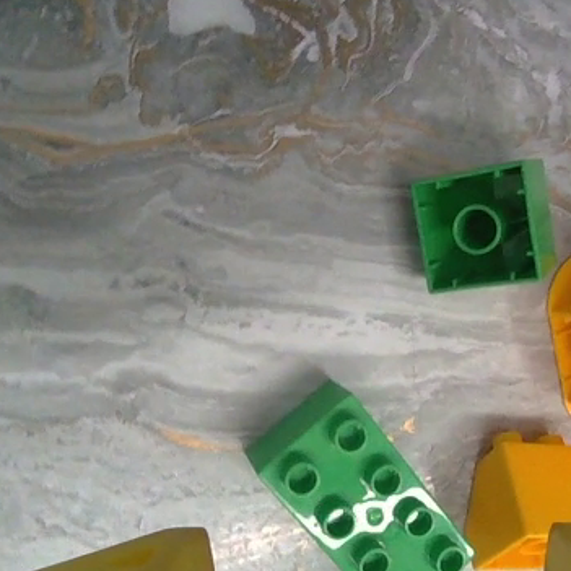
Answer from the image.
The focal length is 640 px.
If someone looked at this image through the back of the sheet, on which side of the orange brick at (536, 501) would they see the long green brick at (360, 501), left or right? Right
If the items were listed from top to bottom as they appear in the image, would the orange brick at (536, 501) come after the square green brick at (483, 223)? Yes
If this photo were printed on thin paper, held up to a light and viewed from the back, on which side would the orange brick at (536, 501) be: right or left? Left
